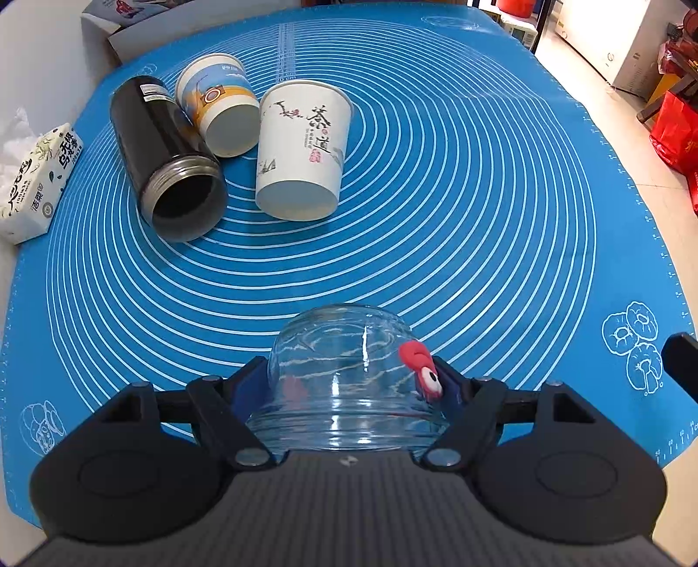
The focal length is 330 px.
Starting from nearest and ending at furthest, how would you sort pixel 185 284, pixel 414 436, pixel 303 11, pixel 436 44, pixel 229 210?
pixel 414 436
pixel 185 284
pixel 229 210
pixel 436 44
pixel 303 11

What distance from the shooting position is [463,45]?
0.317m

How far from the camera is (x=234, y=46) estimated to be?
0.340m

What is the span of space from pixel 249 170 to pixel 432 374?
20.5cm

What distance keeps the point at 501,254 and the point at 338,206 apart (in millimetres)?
116

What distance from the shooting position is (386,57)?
0.986 feet

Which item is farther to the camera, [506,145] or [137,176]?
[506,145]

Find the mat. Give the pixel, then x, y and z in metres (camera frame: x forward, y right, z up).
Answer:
(436,196), at (0.220, 0.062, 0.062)

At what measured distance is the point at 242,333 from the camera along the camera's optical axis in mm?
188

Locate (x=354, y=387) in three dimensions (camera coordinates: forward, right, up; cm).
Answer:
(10.9, 0.2, -3.6)

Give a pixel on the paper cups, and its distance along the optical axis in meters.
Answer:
(301, 152), 0.174 meters

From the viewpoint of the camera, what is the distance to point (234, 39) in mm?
353

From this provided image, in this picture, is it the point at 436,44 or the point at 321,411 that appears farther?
the point at 436,44

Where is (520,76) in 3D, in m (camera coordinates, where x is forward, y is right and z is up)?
(0.289, 0.204, 0.245)

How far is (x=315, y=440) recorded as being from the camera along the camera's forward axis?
9.6 cm

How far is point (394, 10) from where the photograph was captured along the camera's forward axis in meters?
0.369

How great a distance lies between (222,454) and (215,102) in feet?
0.754

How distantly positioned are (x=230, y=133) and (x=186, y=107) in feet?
0.181

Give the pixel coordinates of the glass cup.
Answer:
(344, 374)

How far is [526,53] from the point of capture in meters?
0.318
